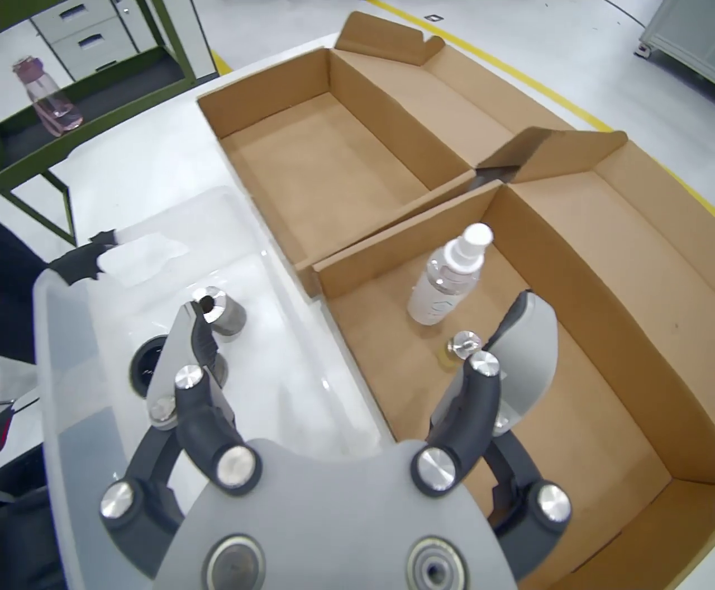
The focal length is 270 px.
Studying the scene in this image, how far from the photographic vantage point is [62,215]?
1238mm

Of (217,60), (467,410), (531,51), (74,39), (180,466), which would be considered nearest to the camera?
(467,410)

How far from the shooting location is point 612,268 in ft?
0.72

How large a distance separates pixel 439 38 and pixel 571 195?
0.40m

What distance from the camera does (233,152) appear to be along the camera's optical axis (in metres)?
0.40

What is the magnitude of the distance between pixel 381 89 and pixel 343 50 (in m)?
0.13

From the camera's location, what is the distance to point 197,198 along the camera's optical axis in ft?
0.79

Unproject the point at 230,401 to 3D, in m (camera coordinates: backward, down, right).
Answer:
(-0.262, 0.113, -0.112)

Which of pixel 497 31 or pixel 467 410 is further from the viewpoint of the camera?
pixel 497 31

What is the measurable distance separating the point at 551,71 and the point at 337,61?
6.475ft

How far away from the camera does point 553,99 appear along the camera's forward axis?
1.38 m

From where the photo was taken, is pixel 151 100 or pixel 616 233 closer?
pixel 616 233

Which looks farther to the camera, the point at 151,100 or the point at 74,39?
the point at 74,39

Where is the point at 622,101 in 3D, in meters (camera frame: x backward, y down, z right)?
(-1.350, -1.066, 1.608)

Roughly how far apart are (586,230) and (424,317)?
0.598 ft

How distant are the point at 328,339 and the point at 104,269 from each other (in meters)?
0.22

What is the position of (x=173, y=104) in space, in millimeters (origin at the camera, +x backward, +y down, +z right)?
(-470, -332, -312)

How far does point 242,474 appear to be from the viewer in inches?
2.14

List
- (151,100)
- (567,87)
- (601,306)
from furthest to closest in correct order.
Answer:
(567,87) → (151,100) → (601,306)

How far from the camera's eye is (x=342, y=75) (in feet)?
1.26

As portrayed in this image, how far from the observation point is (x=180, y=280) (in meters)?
0.31

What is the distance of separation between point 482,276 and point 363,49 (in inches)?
15.75

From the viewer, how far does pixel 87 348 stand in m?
0.25
